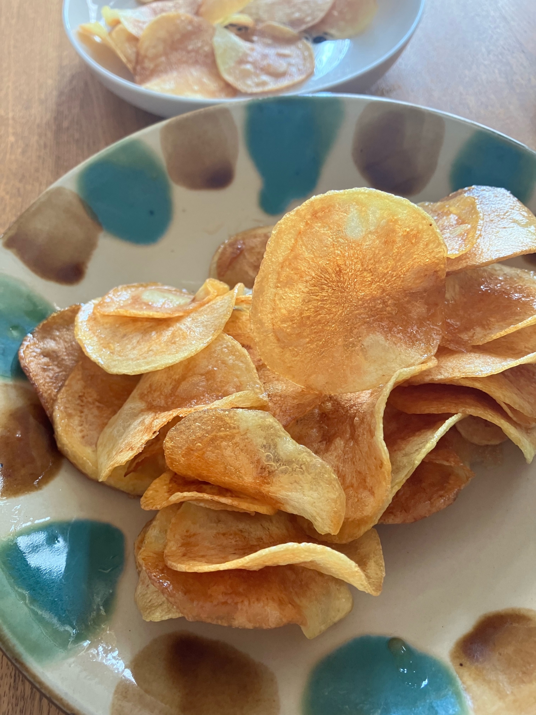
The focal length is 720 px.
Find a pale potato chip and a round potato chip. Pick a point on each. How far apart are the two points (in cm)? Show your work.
Pale potato chip: at (266, 547), depth ≈ 18.6 cm
Round potato chip: at (349, 291), depth ≈ 20.2 cm
Offset in the image plane ≈ 7.1 cm
Depth offset = 20.2 − 18.6 = 1.6 cm
Straight-line distance = √(offset in the image plane² + depth offset²) = √(7.1² + 1.6²) = 7.3 cm
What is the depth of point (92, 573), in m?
0.193
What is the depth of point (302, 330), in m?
0.203
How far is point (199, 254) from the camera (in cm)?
26.5
